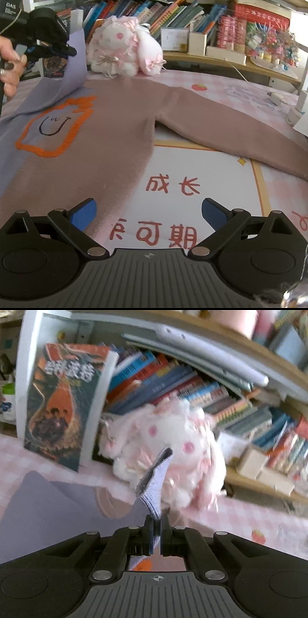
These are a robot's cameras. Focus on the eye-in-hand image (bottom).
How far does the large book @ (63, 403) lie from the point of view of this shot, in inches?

12.3 in

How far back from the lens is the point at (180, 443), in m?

0.295 m

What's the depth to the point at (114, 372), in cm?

38.2 cm

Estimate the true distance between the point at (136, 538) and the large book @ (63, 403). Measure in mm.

308 mm

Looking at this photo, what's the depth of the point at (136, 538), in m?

0.096 m

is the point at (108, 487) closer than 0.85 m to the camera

yes

